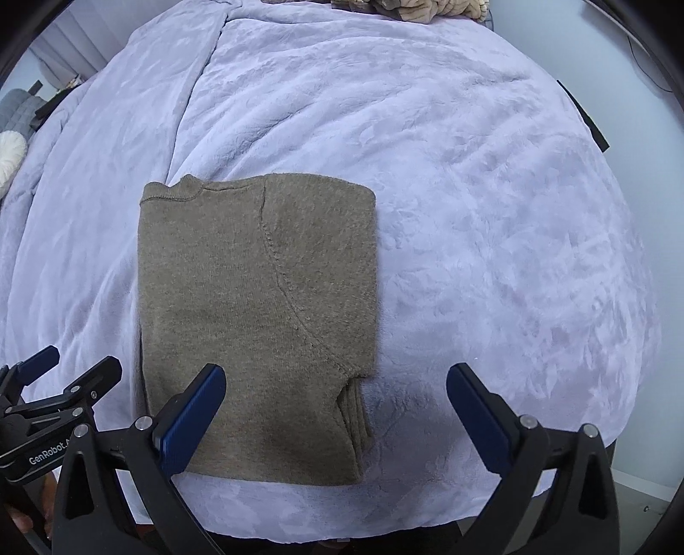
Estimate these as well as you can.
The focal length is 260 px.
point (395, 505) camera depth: 17.5 centimeters
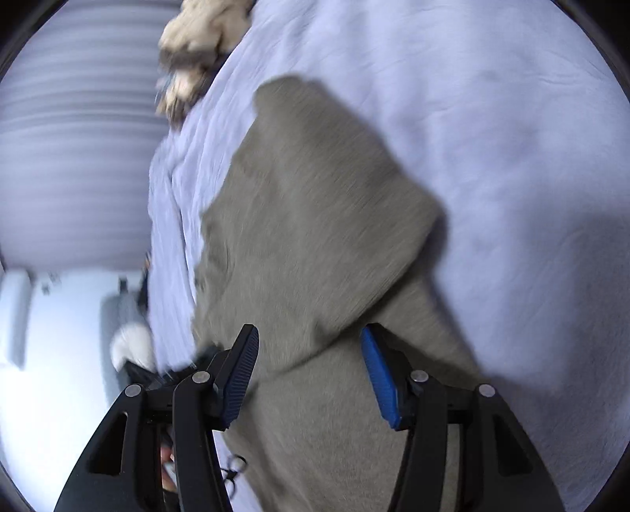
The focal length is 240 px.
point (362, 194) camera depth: 10.8 centimeters
